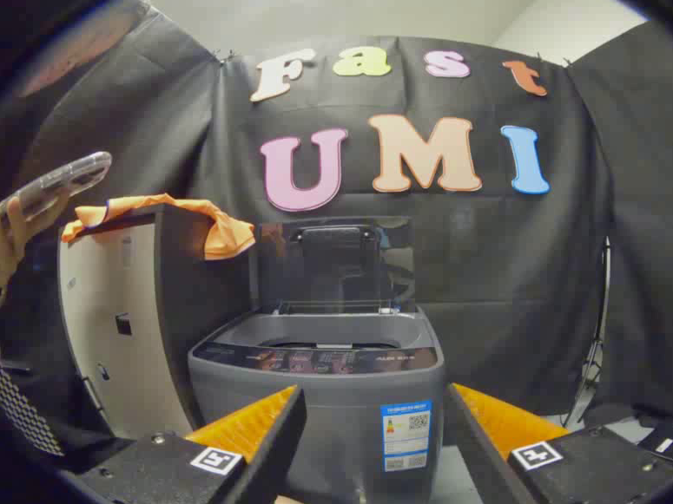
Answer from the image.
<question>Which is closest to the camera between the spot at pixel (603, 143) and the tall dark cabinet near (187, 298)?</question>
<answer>Measured from the camera, the closer of the spot at pixel (603, 143) and the tall dark cabinet near (187, 298) is the tall dark cabinet near (187, 298).</answer>
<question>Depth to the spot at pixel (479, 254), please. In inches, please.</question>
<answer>The spot at pixel (479, 254) has a depth from the camera of 29.5 inches.</answer>
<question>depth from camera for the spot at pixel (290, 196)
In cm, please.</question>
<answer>Looking through the camera, the spot at pixel (290, 196) is about 86.3 centimeters away.</answer>
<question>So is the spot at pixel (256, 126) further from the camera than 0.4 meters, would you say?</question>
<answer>yes</answer>
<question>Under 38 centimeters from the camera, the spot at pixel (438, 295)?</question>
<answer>no</answer>
